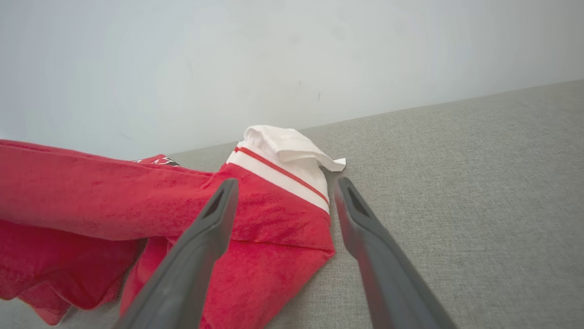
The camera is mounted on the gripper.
Could you check if the point at (x=142, y=6) is closer to the camera than 30 cm? Write 1 for yes and 0 for no. -> 0
Is it the case that the point at (x=561, y=219) lies farther from the camera than the point at (x=147, y=102)? Write 1 for yes and 0 for no. -> 0
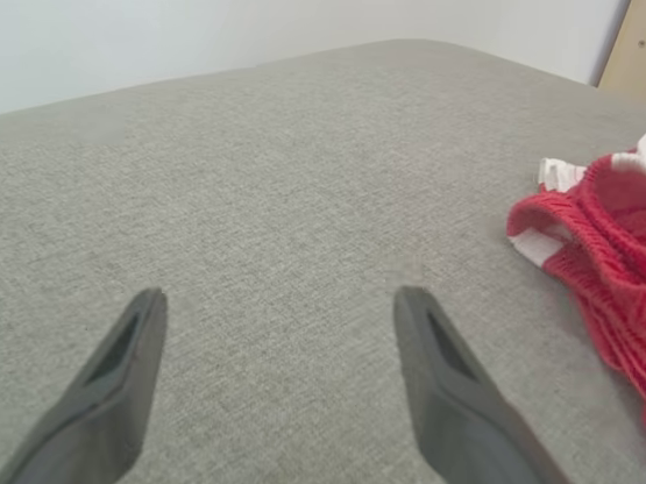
Could you check if the point at (x=556, y=142) is closer to the camera than 80 cm? Write 1 for yes and 0 for no. -> 1
Is it the case that the point at (x=638, y=248) lies farther from the camera than the point at (x=21, y=405)? Write 1 for yes and 0 for no. -> 1
